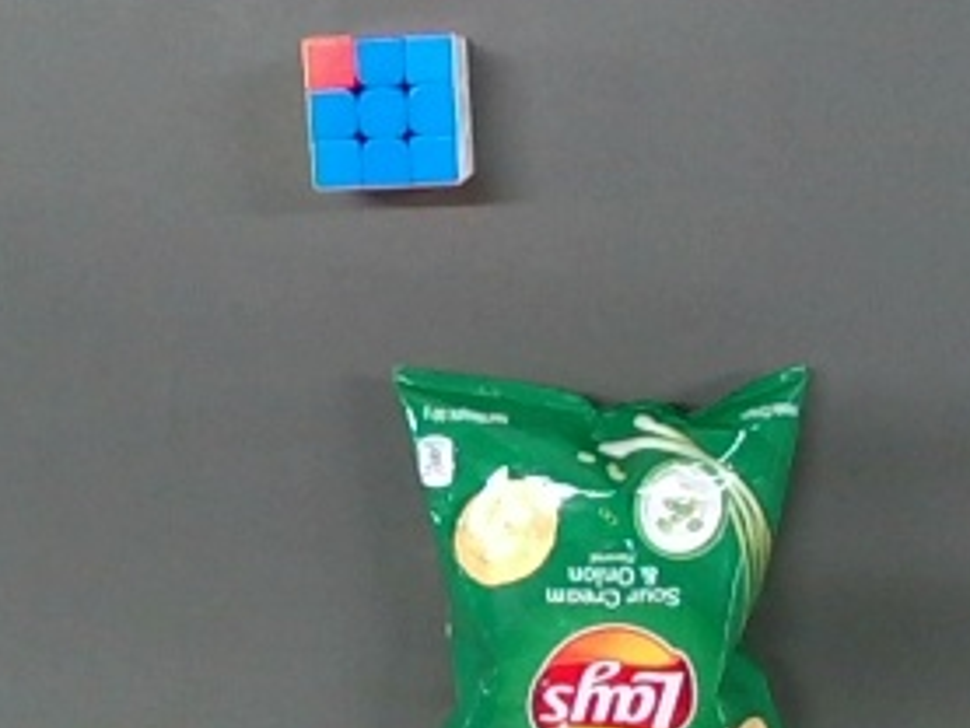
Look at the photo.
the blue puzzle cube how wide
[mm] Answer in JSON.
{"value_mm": 59}
